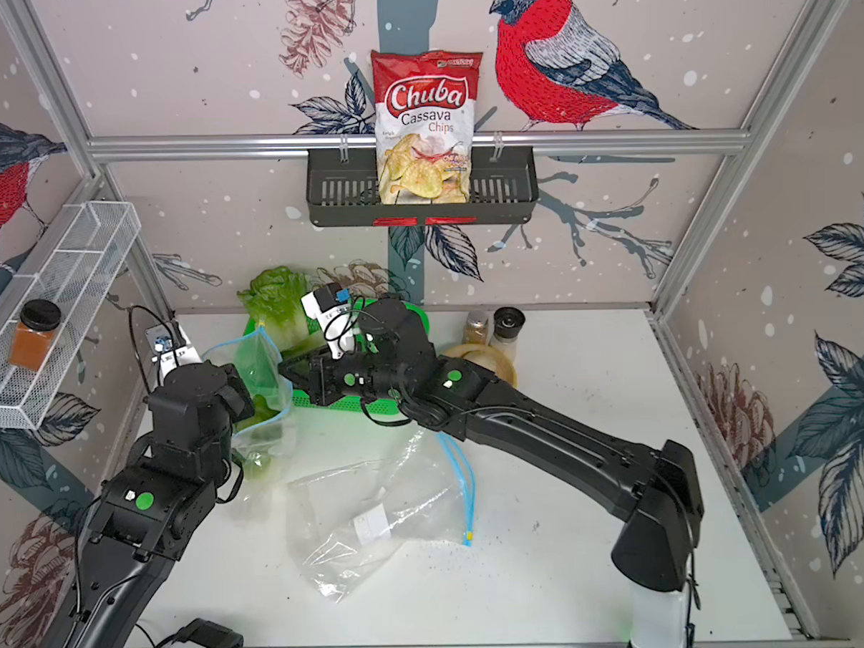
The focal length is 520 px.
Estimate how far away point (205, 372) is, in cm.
50.4
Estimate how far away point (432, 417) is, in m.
0.56
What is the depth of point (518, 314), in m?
1.06
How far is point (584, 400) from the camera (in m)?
1.07
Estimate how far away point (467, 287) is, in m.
1.26
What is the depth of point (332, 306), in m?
0.64
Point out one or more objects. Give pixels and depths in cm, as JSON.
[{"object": "black cap pepper grinder", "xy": [510, 320], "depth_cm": 105.4}]
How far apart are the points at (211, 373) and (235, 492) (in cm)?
15.6
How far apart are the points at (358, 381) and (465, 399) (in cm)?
14.2
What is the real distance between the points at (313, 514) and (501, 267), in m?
0.70
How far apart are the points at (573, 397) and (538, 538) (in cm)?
31.9
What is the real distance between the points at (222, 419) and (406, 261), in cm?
77.9
